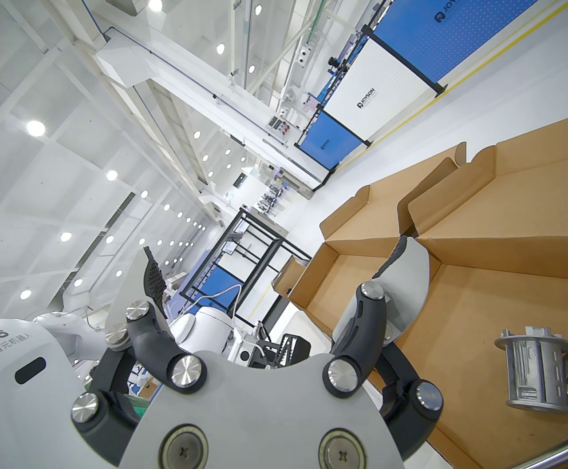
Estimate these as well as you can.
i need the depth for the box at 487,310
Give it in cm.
23.8
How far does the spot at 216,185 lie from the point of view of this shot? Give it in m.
5.182
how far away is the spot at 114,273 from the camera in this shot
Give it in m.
4.700
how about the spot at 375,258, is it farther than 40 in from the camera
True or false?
false
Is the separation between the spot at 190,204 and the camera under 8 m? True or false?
true
